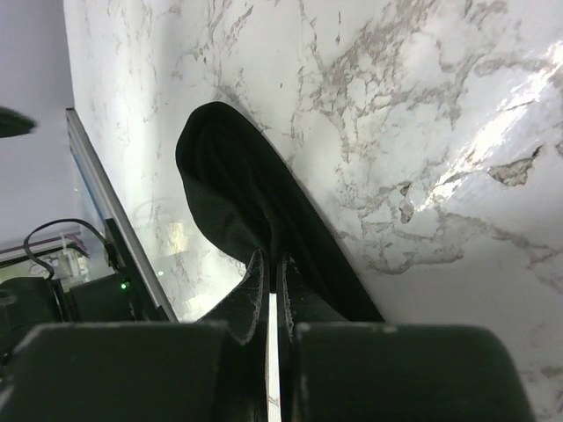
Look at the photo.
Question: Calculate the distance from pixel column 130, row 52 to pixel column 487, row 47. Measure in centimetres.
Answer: Measured in 3D, the distance from pixel column 130, row 52 to pixel column 487, row 47 is 25.1 centimeters.

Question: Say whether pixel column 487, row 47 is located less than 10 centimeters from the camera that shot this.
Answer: yes

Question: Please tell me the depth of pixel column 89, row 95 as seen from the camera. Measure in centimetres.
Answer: The camera's distance to pixel column 89, row 95 comes out to 38.9 centimeters.

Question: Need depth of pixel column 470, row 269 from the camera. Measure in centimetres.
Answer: The distance from the camera to pixel column 470, row 269 is 9.2 centimeters.

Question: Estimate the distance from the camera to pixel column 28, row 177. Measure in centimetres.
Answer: The camera's distance to pixel column 28, row 177 comes out to 56.6 centimeters.

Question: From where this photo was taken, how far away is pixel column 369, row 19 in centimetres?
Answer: Measured from the camera, pixel column 369, row 19 is 9.8 centimeters away.

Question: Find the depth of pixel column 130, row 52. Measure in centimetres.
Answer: The picture puts pixel column 130, row 52 at a depth of 25.4 centimeters.

